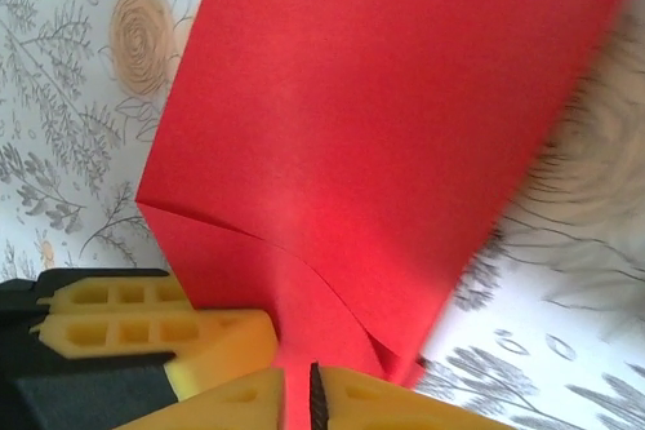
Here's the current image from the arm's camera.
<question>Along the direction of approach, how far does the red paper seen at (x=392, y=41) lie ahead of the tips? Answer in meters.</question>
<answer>~0.050 m</answer>
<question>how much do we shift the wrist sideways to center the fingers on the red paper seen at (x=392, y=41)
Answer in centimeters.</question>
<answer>2.2 cm right</answer>
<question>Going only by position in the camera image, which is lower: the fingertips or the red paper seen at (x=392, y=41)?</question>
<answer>the fingertips</answer>
